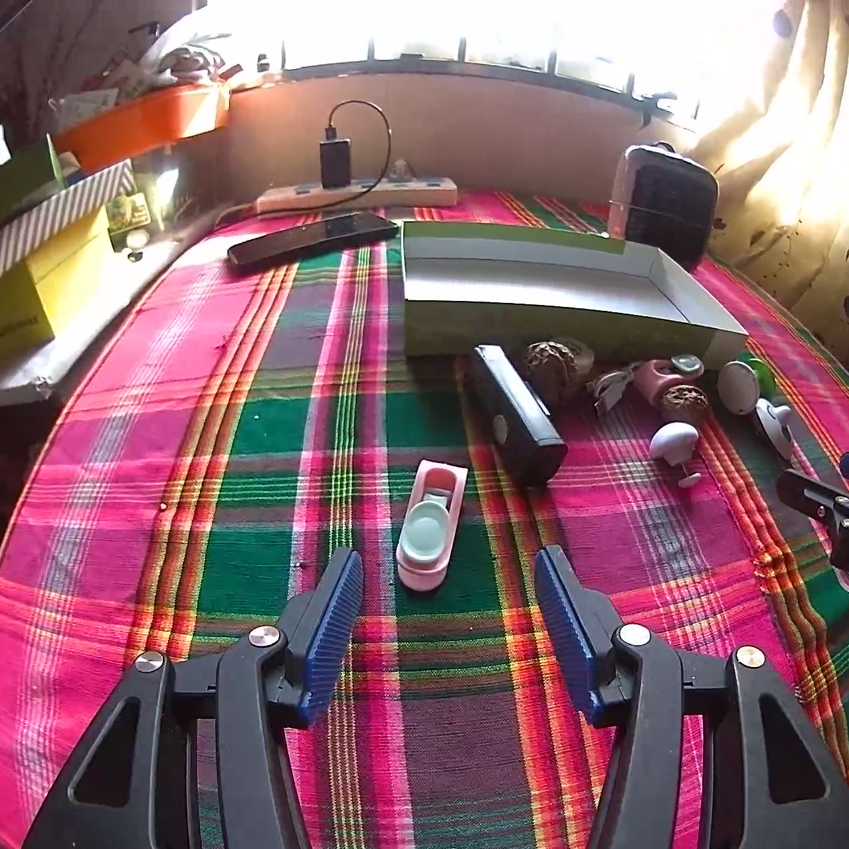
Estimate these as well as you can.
* **width across the black case at (x=517, y=416):** 0.9 inches
* **farthest of the empty green-sided cardboard box at (x=554, y=280) and the charger at (x=335, y=162):** The charger
* **lens-to-black case at (x=517, y=416) distance:** 6.4 inches
* **nearer item, the small white mushroom toy at (x=677, y=446) vs the phone at (x=315, y=240):** The small white mushroom toy
